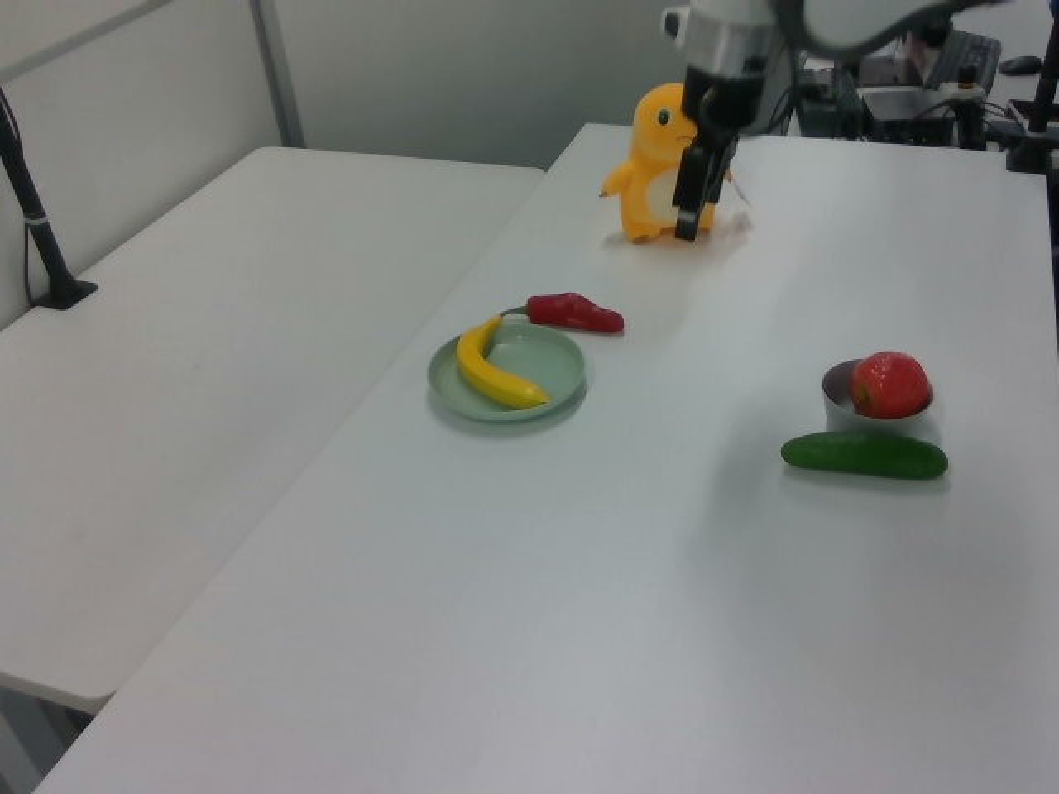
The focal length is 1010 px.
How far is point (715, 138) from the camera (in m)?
0.97
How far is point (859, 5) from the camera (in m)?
0.78
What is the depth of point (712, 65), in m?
0.93
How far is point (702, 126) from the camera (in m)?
0.97
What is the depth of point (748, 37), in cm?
90.4
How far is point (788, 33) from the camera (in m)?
0.83
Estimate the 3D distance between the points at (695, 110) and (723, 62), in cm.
5.9
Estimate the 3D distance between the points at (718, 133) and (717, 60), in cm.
7.3
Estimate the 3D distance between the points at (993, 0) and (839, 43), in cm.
11.5
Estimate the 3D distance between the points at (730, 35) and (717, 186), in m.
0.21
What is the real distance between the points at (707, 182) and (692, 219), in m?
0.04
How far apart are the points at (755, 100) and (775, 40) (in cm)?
5.9
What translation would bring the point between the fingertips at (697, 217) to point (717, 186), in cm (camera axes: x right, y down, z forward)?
2.4, -3.7, 1.8
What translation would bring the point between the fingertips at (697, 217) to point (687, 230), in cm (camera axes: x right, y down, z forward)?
-1.8, 2.2, -5.1
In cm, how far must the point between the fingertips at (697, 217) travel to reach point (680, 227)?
5.9
